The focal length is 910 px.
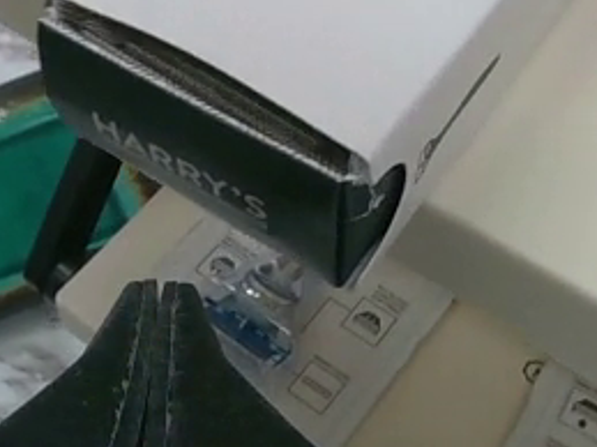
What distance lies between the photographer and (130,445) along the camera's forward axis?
83mm

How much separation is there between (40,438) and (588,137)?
0.368ft

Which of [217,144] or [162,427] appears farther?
[217,144]

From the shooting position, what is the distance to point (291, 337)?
1.163ft

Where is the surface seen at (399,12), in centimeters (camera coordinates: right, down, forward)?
(1.4, -2.9, 12.8)

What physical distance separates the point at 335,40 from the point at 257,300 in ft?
0.787

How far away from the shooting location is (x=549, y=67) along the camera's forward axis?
16.9cm

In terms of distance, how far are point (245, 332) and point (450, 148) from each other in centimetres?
21.6

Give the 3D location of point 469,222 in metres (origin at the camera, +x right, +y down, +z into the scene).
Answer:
(0.027, 0.000, 0.150)

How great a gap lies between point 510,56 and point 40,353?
51.4 centimetres

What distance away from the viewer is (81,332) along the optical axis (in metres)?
0.370

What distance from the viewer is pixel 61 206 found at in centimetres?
37.8

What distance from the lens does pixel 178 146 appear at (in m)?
0.129

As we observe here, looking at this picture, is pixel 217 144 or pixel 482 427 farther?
pixel 482 427

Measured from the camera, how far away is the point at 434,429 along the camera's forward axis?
34.1 cm

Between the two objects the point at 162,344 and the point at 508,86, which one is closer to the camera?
the point at 162,344

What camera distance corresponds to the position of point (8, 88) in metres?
0.710

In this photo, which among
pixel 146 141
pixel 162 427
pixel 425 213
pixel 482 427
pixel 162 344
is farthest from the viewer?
pixel 482 427

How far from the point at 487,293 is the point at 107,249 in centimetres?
25.0

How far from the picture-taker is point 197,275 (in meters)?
0.373

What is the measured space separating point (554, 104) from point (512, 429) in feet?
0.673

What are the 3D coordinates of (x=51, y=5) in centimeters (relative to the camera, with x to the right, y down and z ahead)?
(-3.7, -3.3, 13.1)

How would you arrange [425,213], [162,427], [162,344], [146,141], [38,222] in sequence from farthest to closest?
[38,222], [425,213], [146,141], [162,344], [162,427]
